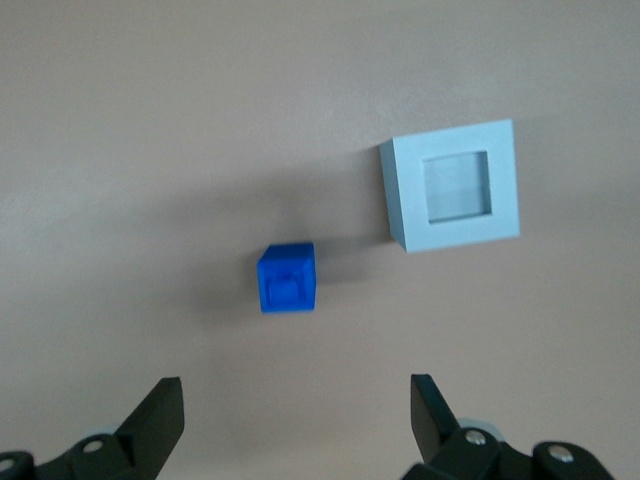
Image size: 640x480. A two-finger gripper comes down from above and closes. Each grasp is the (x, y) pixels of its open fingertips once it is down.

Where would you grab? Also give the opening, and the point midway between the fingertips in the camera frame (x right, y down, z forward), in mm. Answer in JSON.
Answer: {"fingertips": [[251, 280], [325, 277]], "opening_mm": 65, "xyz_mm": [-32, 34, 339]}

